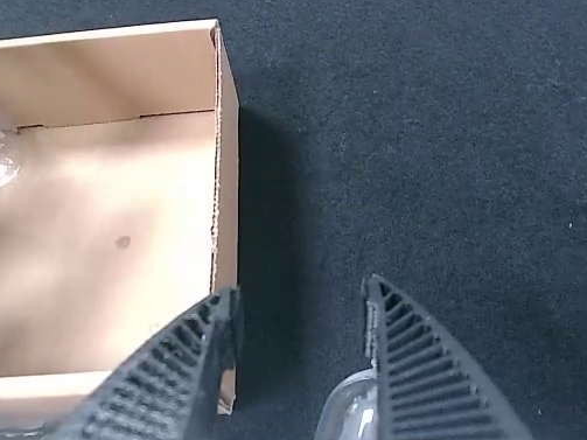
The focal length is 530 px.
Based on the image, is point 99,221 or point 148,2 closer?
point 99,221

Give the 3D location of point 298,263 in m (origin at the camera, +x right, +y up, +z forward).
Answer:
(0.002, -0.018, 0.220)

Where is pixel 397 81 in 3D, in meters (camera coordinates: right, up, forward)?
(0.050, 0.067, 0.258)

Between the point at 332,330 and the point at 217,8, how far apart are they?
7.70 inches

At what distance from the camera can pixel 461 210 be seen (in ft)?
0.728

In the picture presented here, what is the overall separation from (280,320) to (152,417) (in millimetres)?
122

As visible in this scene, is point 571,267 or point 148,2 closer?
point 571,267

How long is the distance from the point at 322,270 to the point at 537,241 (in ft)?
0.282

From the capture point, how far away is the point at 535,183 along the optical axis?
223 millimetres

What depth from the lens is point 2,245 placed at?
0.791ft

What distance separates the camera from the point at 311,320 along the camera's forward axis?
0.207m

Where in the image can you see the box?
(217, 153)

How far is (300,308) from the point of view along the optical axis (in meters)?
0.210

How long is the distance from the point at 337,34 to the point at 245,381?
181mm

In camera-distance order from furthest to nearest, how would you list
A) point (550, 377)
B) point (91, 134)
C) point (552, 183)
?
point (91, 134) > point (552, 183) > point (550, 377)

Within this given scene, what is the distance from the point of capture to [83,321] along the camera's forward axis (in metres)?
0.215

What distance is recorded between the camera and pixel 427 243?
21.7 cm

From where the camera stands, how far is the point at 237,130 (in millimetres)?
245
